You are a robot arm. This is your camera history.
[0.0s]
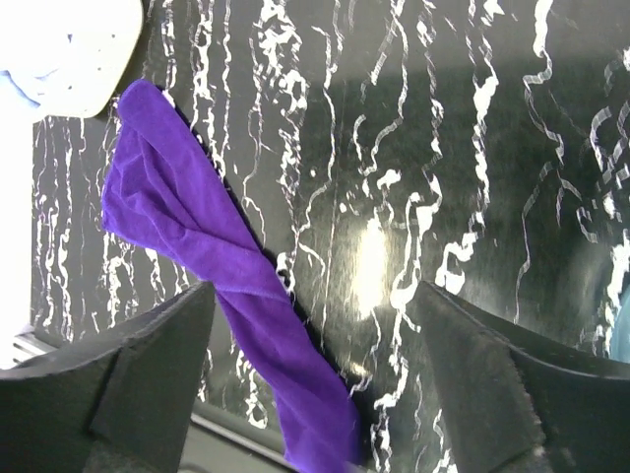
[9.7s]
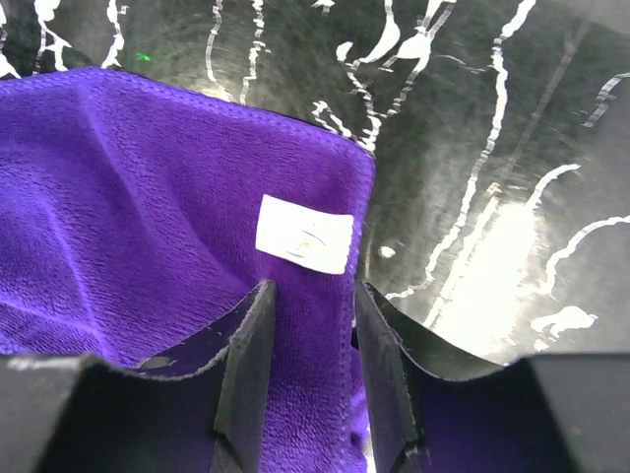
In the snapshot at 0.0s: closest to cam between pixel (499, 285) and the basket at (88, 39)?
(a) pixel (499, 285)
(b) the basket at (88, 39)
(a)
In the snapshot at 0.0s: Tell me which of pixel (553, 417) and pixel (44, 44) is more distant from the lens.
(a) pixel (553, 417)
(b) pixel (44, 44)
(b)
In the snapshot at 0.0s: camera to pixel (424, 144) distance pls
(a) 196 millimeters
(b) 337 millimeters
(b)
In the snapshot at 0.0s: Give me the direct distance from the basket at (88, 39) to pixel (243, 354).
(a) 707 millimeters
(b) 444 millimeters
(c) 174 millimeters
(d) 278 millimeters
(b)
